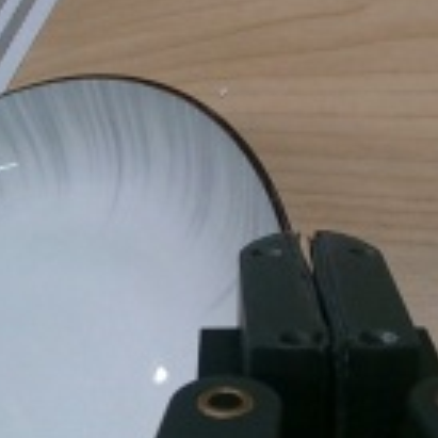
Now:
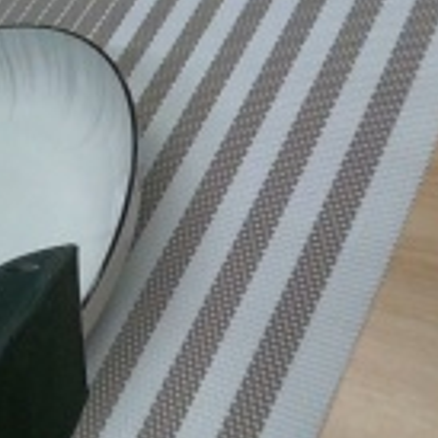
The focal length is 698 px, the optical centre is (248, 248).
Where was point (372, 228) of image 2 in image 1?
out of view
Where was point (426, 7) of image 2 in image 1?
out of view
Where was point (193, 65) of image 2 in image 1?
out of view
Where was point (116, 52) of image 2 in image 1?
out of view
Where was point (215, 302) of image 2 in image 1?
out of view
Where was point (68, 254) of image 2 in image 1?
on the gripper
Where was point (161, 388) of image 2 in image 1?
out of view
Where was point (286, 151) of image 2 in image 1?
out of view
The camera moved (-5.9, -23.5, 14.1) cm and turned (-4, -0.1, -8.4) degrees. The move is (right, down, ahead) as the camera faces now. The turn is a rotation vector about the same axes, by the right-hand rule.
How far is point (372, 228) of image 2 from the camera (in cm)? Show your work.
Match in image 1: out of view, so can't triangulate
Depth by eye: about 20.0 cm
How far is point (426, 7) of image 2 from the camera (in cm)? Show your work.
Match in image 1: out of view, so can't triangulate
Depth by eye: about 23.7 cm
